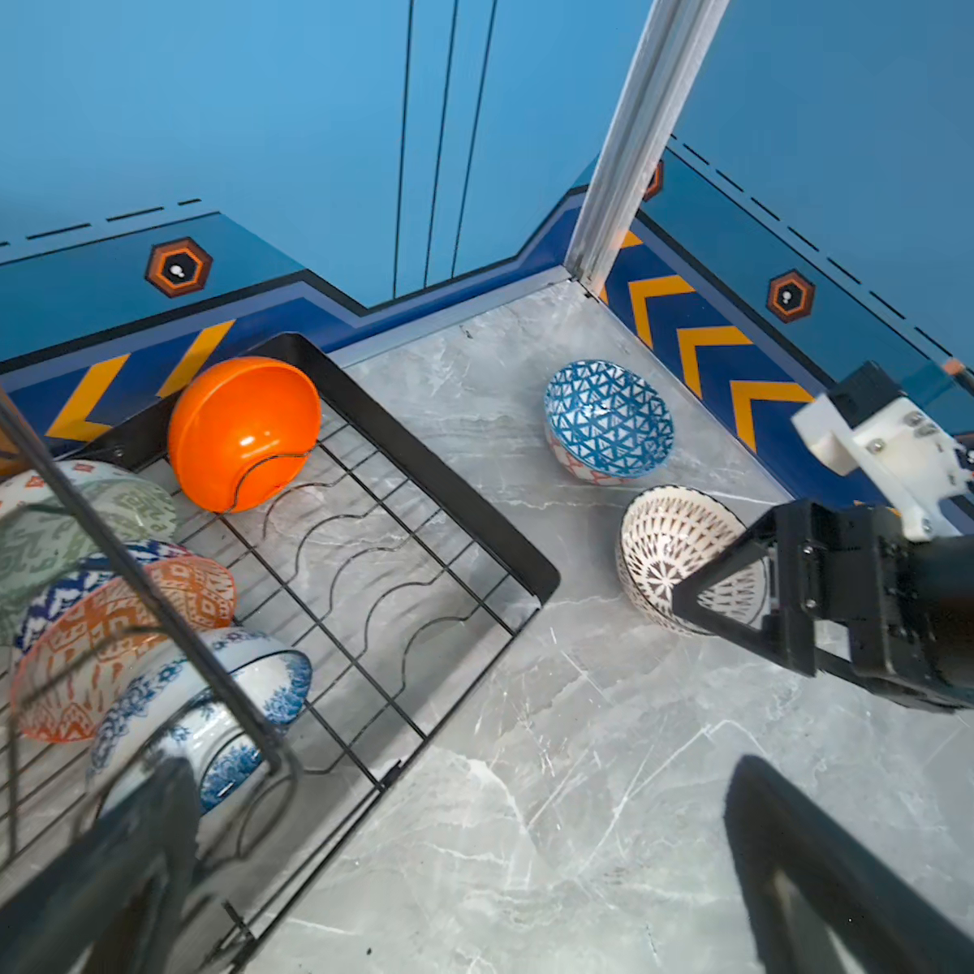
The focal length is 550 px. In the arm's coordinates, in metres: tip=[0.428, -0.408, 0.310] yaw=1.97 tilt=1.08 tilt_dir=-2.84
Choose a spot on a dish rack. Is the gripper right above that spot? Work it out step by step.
Dish rack: pixel (433, 461)
Going straight down, the gripper lands at: (376, 860)
Offset right in the picture ≈ 0.018 m
Offset up in the picture ≈ 0.229 m
Picture right, in the arm's axes = (cos(yaw), sin(yaw)) = (cos(1.97), sin(1.97)) = (-0.389, 0.921)
Picture up, in the arm's axes = (-sin(yaw), cos(yaw)) = (-0.921, -0.389)
Move = offset right * picture right + offset up * picture up = 0.018 * (-0.389, 0.921) + 0.229 * (-0.921, -0.389) = (-0.218, -0.073) m
Goal = tip + move = (0.428, -0.408) + (-0.218, -0.073) = (0.210, -0.481) m
Distance to move = sqrt((-0.218)^2 + (-0.073)^2) = 0.230 m
Lined up (within 0.02 m)? 0.230 >= 0.02, so no
